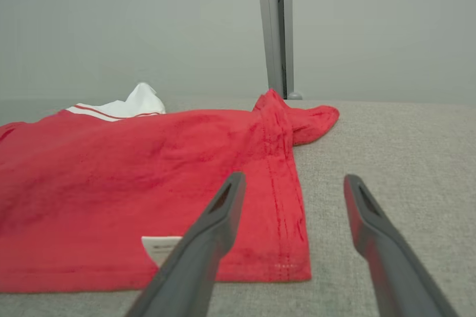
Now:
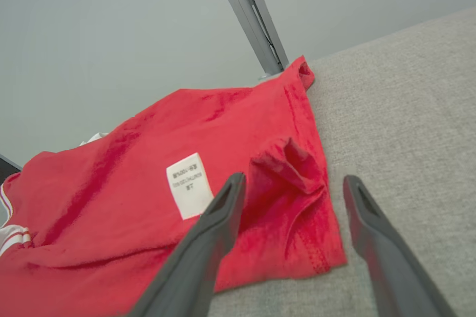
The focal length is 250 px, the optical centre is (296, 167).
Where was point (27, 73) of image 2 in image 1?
[27, 2]
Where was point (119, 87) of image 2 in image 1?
[120, 52]
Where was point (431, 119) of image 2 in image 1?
[424, 182]
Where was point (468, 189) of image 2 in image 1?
[446, 243]
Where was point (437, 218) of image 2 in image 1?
[421, 257]
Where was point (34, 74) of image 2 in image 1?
[34, 6]
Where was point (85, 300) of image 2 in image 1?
[72, 254]
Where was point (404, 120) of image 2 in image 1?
[404, 177]
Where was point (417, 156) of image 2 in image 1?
[411, 207]
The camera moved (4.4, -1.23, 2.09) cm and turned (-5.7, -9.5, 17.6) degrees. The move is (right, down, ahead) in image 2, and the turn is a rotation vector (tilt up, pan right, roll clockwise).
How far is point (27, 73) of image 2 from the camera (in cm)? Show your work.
Same point in image 1: (27, 2)
Lens distortion: too large to triangulate
Depth ≈ 58.9 cm
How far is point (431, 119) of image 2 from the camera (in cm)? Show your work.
Same point in image 1: (424, 182)
Lens distortion: small
Without the rotation = (424, 182) rotated by (5.7, 9.5, -17.6) degrees = (477, 107)
Disparity in x = 477 − 431 = 46 px
Pixels from centre = 477 − 296 = 181 px
Depth = (focal length × move right − pixels from centre × move ahead) / disparity = (250 × 4.4 − 181 × 2.09) / 46 = (1100 − 378.29) / 46 = 721.71 / 46 = 15.7 cm
